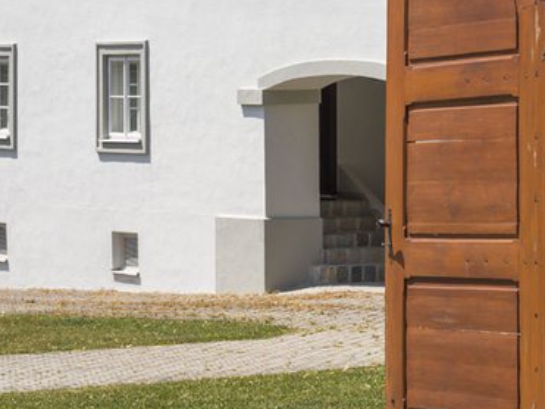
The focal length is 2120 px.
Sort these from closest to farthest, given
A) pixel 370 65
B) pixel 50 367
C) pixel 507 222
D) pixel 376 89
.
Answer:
pixel 507 222 → pixel 50 367 → pixel 370 65 → pixel 376 89

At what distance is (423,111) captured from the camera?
10265 mm

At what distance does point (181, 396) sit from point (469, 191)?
555 centimetres

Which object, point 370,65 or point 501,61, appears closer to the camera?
point 501,61

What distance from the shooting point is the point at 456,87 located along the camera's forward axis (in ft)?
32.9

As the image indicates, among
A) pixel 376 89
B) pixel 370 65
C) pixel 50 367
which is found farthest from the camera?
pixel 376 89

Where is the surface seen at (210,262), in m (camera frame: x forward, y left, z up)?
(26.51, 0.77, -0.72)

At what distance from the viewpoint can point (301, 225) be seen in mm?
25983

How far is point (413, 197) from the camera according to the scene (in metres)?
10.3

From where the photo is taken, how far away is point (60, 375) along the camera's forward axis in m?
17.1

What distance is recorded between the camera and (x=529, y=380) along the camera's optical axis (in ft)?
31.5

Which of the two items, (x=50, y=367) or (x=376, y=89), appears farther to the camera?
(x=376, y=89)

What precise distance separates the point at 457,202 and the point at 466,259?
0.28 metres

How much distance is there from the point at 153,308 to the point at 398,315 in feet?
47.1

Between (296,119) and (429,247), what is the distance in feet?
51.6

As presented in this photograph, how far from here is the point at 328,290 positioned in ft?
83.2

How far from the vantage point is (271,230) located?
84.4 feet

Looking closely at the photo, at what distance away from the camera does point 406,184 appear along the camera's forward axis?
10355 mm

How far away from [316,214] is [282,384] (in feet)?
34.7

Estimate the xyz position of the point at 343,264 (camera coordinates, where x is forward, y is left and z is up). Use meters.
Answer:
(26.43, -0.88, -0.74)

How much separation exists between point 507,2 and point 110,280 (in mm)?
18759

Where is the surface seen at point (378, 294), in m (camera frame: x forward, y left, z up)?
(24.64, -1.23, -1.05)

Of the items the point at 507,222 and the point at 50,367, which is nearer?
the point at 507,222
